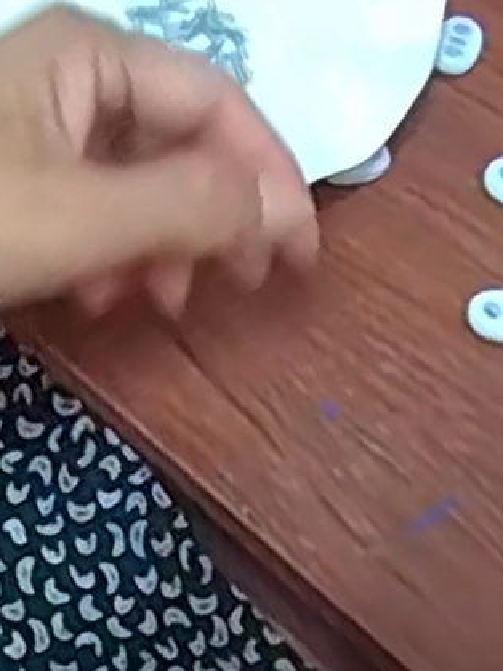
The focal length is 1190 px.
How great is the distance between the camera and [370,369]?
1.168ft

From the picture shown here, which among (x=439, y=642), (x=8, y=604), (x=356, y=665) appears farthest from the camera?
(x=356, y=665)

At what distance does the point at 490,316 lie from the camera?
0.362 meters

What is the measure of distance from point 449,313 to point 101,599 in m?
0.202

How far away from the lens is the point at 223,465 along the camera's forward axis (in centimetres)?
34.0

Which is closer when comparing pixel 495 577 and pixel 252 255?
pixel 252 255

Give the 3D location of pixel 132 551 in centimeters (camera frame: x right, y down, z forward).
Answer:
(-5.0, 8.9, 50.0)

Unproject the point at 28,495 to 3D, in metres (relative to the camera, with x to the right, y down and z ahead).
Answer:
(-0.087, 0.063, 0.464)

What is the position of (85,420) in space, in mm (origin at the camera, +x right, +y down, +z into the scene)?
(-67, 34, 481)

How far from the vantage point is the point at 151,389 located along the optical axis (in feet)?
1.129

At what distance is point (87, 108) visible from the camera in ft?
0.867

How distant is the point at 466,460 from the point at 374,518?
0.032 m

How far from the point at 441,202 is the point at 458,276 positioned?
2.6 centimetres

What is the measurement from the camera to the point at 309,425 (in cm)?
34.7

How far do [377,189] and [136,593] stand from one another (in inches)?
8.27

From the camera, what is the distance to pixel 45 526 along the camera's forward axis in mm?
469

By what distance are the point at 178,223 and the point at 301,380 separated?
4.14 inches

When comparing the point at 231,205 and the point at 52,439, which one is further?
the point at 52,439

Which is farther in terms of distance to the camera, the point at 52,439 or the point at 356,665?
the point at 356,665

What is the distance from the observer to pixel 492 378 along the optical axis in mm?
360

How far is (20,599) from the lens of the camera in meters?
0.456

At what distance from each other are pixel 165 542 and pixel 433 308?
0.197m

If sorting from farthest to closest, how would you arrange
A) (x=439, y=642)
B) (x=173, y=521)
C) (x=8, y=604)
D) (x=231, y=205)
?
(x=173, y=521) → (x=8, y=604) → (x=439, y=642) → (x=231, y=205)
